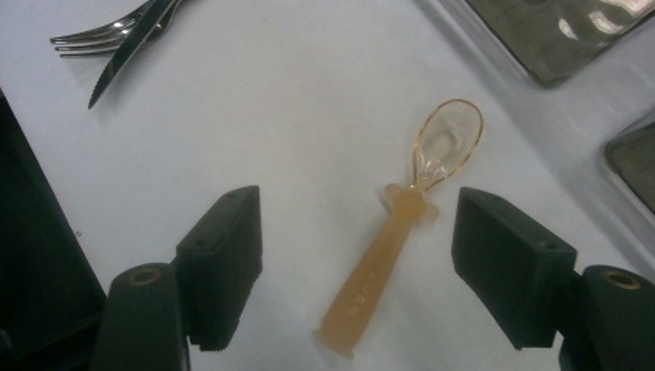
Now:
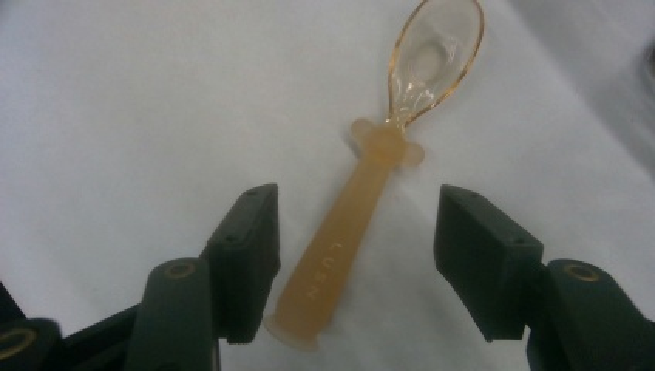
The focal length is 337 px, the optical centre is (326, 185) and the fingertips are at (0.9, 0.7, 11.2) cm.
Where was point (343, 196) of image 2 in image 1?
[377, 240]
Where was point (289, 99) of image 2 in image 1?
[338, 165]
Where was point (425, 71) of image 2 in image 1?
[440, 152]
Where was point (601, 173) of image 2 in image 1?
[572, 235]
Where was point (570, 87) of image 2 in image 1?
[547, 170]
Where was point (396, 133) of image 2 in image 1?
[418, 196]
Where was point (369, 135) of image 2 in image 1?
[399, 196]
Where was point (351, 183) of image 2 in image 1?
[383, 231]
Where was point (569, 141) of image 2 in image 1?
[547, 209]
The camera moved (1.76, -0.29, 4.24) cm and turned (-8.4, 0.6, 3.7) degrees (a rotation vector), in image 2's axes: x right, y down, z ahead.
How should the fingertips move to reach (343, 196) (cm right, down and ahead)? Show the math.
Same point in image 1: (377, 240)
Lens distortion: small
Without the rotation = (377, 240) rotated by (8.4, -0.6, -3.7) degrees = (375, 187)
Parallax in x = 375 - 343 = 32 px
Pixels from centre = 375 - 326 = 49 px
Depth = (focal length * move right - pixels from centre * move ahead) / parallax = (337 * 1.76 - 49 * 4.24) / 32 = (593.12 - 207.76) / 32 = 385.36 / 32 = 12.0 cm
Right of the camera = (x - centre x) * depth / focal length = (343 - 326) * 12.0 / 337 = 0.6 cm
Down from the camera = (y - centre y) * depth / focal length = (196 - 185) * 12.0 / 337 = 0.4 cm
From the fingertips = (right, down, depth) - fingertips = (0.6, 0.4, 12.0) - (0.9, 0.7, 11.2) = (-0.3, -0.3, 0.8) cm
Would closing now pinch that exact spot? maybe
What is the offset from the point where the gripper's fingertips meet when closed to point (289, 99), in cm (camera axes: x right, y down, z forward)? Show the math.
Same point in image 1: (338, 165)
Lens distortion: small
Without the rotation = (338, 165) rotated by (8.4, -0.6, -3.7) degrees = (332, 114)
Parallax in x = 332 - 289 = 43 px
Pixels from centre = 332 - 326 = 6 px
Depth = (focal length * move right - pixels from centre * move ahead) / parallax = (337 * 1.76 - 6 * 4.24) / 43 = (593.12 - 25.44) / 43 = 567.68 / 43 = 13.2 cm
Right of the camera = (x - centre x) * depth / focal length = (289 - 326) * 13.2 / 337 = -1.4 cm
Down from the camera = (y - centre y) * depth / focal length = (99 - 185) * 13.2 / 337 = -3.4 cm
From the fingertips = (right, down, depth) - fingertips = (-1.4, -3.4, 13.2) - (0.9, 0.7, 11.2) = (-2.3, -4.1, 2.0) cm
Would closing now pinch that exact spot? no
